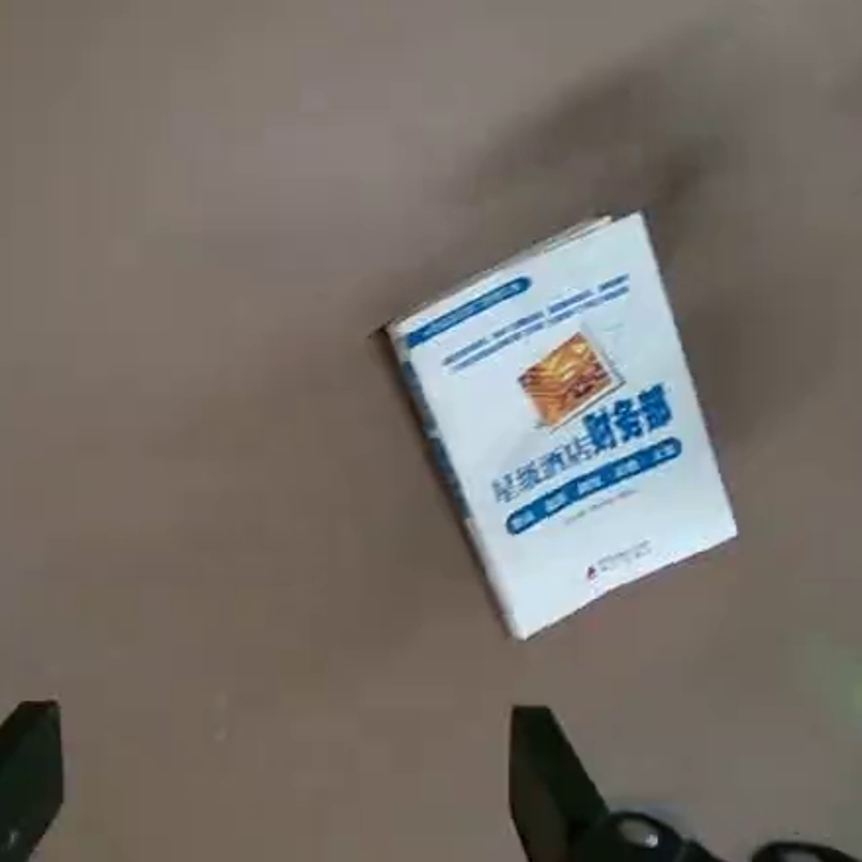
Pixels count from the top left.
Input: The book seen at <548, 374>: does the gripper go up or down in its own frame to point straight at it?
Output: up
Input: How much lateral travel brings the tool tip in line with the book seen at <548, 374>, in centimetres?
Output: 14.2 cm to the right
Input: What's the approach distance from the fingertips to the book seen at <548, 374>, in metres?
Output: 0.348 m
